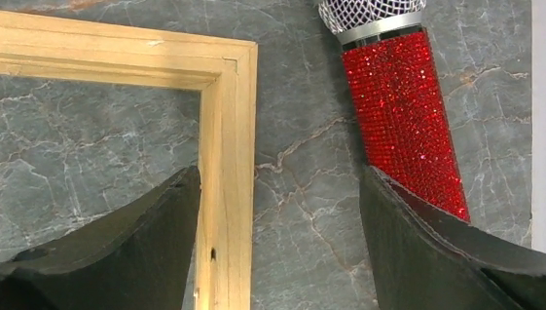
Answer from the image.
The distance from the camera to the spot at x=532, y=188 comes out to 255 mm.
Between the spot at x=8, y=40 and the spot at x=325, y=3, the one lying at greater depth is the spot at x=325, y=3.
The distance from the camera to the spot at x=289, y=187 comes out to 200 mm.
A straight line from the spot at x=106, y=78 to the spot at x=50, y=142 would be 33 mm long.
Looking through the camera, the spot at x=50, y=142 is about 165 mm away.
Going straight from the spot at x=8, y=40 to the spot at x=325, y=3 covers 122 mm.
From where the picture was taken, the spot at x=106, y=78 is about 170 mm away.
